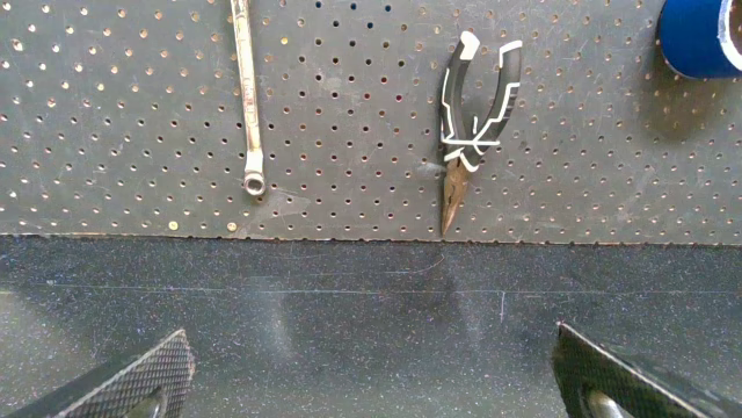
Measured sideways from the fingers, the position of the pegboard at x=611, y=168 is 20.9 centimeters right.
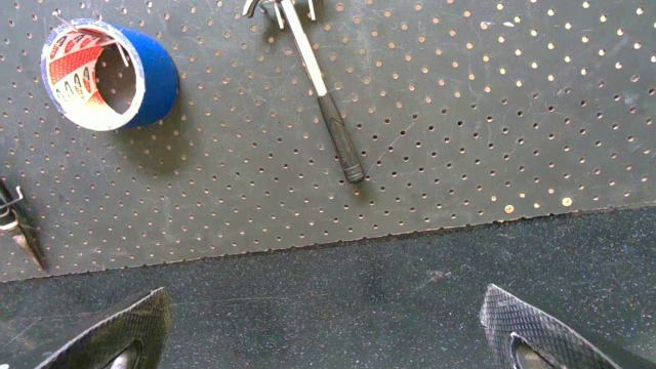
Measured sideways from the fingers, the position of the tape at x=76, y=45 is 21.6 centimeters left.
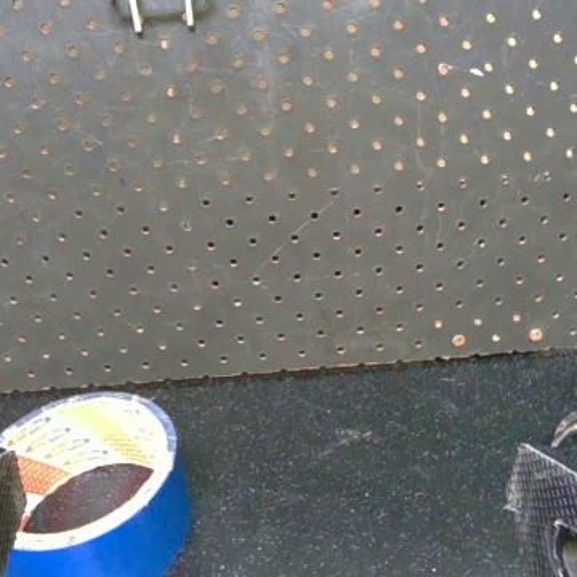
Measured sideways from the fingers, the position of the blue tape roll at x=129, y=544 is 5.7 centimeters left.
